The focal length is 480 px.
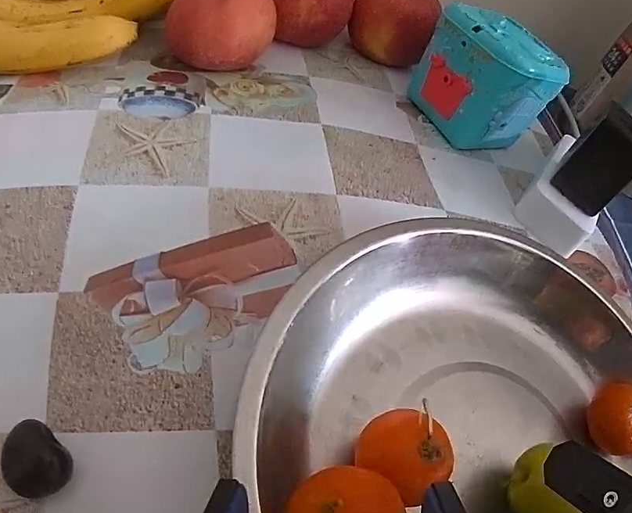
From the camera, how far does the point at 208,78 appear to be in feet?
0.978

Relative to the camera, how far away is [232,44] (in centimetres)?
28.0

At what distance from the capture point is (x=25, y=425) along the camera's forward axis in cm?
13.3

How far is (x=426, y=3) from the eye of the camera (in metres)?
0.339

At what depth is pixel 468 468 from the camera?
0.184 meters

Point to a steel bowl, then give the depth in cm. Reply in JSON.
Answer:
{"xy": [445, 281], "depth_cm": 22.8}

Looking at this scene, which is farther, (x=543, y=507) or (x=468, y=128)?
(x=468, y=128)

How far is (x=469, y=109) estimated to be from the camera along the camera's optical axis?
11.76 inches

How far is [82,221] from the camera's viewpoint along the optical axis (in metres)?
0.208

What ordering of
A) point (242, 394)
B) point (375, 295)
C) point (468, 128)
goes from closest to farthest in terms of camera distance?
point (242, 394), point (375, 295), point (468, 128)

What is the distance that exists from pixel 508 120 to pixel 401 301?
174 millimetres

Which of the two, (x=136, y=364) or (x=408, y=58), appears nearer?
(x=136, y=364)

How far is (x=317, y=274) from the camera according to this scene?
18.2 cm

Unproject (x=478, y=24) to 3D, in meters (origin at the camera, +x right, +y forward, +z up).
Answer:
(0.100, 0.272, 0.154)

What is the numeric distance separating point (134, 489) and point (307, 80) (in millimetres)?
277

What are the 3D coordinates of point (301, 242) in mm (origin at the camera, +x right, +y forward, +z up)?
(-7, 231, 7)

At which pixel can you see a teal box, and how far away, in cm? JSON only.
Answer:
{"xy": [486, 77], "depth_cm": 27.7}

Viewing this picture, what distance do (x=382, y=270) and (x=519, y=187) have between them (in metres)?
0.175

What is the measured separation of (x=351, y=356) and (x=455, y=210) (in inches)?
5.06
